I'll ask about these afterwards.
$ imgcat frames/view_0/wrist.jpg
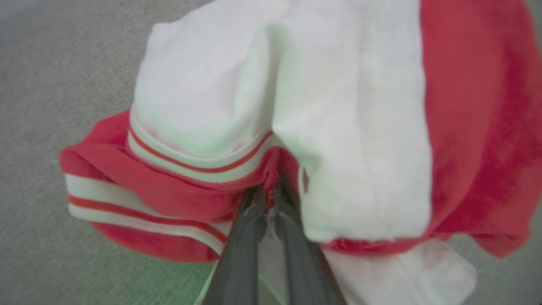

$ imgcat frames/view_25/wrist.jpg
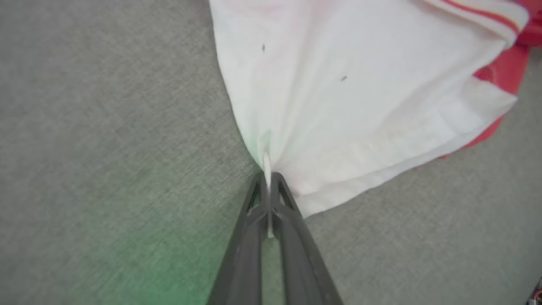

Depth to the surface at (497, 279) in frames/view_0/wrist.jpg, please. Approx. 12.1 cm.
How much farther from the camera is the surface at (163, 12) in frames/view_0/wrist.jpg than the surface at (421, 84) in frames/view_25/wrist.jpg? 5.7 cm.
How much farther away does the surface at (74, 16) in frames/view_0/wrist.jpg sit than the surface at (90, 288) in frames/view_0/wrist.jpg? Approx. 6.9 cm.
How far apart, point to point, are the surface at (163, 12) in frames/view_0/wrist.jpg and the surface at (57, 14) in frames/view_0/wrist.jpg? Approx. 10.1 cm.
